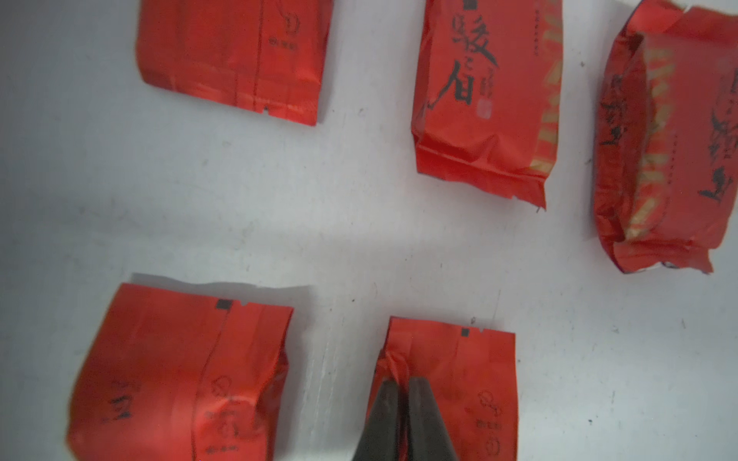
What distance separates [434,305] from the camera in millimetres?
106

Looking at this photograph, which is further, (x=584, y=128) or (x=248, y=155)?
(x=584, y=128)

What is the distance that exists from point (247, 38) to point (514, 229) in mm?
119

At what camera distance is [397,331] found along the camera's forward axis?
95 millimetres

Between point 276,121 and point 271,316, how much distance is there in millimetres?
64

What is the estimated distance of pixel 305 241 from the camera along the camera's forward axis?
0.096 metres

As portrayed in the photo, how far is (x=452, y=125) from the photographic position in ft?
0.290

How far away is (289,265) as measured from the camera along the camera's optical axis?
0.311 feet

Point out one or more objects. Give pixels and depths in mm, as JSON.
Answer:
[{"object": "shiny red foil tea bag", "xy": [460, 379], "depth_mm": 92}]

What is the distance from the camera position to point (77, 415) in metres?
0.071

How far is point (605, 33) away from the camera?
0.118 m

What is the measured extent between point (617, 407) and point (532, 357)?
0.188 ft

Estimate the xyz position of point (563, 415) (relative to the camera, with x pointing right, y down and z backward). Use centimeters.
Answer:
(8.7, 7.8, -12.0)

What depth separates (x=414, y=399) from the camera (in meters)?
0.079

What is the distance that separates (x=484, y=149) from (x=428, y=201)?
0.087ft

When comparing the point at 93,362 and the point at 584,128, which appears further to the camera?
the point at 584,128

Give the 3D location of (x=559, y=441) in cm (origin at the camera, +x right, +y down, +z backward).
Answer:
(8.5, 8.9, -12.0)

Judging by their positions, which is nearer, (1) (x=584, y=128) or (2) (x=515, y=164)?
(2) (x=515, y=164)
